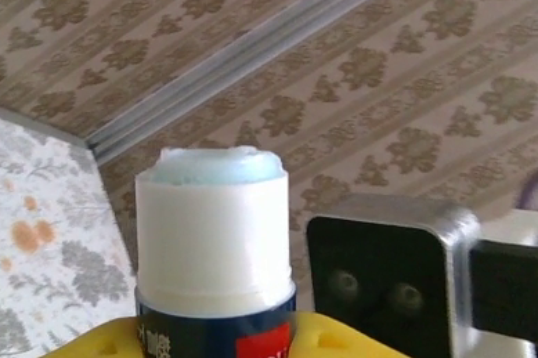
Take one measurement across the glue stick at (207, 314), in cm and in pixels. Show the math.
Actual size ≈ 2.3 cm
Endpoints: (139, 315), (293, 314)
Apparent size = √((293 − 139)² + (315 − 314)²) = 154 px
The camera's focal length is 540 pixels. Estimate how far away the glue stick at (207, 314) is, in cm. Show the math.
Depth = focal length × actual size ÷ apparent size = 540 × 2.3 ÷ 154 = 8.1 cm
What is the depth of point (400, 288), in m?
0.141
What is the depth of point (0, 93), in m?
0.725
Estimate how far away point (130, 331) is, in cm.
8.6
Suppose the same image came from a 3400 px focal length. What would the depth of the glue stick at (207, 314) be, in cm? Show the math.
Depth = focal length × actual size ÷ apparent size = 3400 × 2.3 ÷ 154 = 50.8 cm
